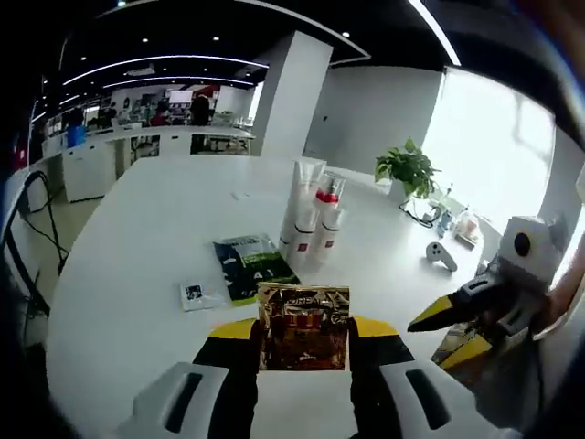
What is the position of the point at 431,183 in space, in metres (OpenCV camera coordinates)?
(0.727, -0.268, 0.874)

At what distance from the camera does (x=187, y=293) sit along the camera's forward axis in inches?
9.02

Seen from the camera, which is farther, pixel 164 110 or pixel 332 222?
pixel 164 110

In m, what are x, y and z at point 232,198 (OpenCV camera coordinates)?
(-0.190, -0.090, 0.505)

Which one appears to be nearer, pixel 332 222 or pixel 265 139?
pixel 332 222

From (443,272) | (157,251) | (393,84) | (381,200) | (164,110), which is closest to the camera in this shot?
(157,251)

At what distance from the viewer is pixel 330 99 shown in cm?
287.9

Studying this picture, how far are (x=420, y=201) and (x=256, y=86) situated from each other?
5.184 metres

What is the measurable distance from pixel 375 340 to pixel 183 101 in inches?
198.41

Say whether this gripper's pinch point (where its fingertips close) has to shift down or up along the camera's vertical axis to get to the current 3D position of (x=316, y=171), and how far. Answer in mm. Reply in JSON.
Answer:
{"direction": "up", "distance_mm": 147}

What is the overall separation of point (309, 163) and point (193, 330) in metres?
0.288

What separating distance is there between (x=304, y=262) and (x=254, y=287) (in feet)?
0.384

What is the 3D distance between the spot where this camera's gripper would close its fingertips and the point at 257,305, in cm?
15.1

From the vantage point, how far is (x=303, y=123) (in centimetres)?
253.5

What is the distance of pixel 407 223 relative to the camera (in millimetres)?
732

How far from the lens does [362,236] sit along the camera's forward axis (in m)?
0.516

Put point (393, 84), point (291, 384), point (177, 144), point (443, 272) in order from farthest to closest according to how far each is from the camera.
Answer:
point (393, 84), point (177, 144), point (443, 272), point (291, 384)

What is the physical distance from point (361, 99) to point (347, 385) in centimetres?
331.7

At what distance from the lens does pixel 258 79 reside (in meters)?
3.827

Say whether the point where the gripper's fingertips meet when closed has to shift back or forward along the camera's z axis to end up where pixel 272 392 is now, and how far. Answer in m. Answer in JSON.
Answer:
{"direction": "forward", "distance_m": 0.029}

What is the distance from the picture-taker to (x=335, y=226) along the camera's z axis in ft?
1.076

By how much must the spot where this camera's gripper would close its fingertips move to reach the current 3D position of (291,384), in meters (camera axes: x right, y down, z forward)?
(-0.009, 0.122, 0.043)

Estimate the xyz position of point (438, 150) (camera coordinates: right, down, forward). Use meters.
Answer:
(1.648, -0.975, 1.743)

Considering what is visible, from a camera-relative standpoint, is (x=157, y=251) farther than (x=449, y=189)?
No

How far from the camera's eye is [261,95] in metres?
2.336

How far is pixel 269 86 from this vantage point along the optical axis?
215.4cm

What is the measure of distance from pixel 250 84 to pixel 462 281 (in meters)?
5.782
